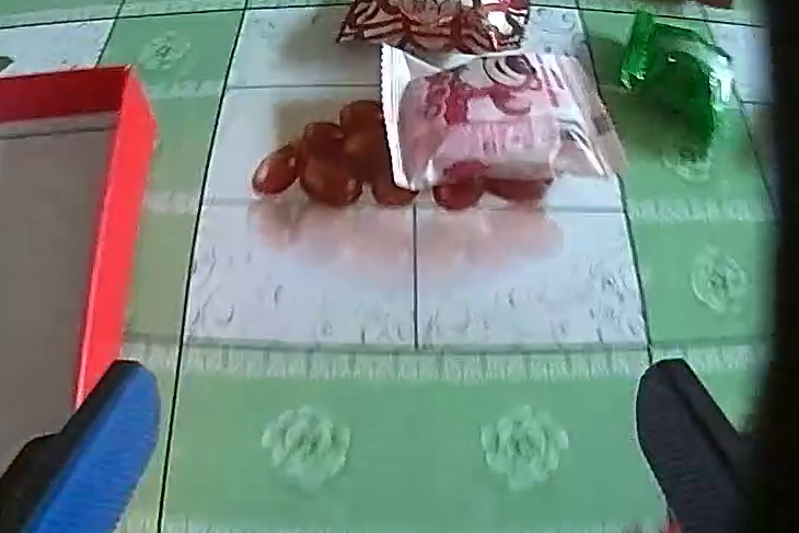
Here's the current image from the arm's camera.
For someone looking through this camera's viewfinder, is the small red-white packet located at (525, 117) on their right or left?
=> right
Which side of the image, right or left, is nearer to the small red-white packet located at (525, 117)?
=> right
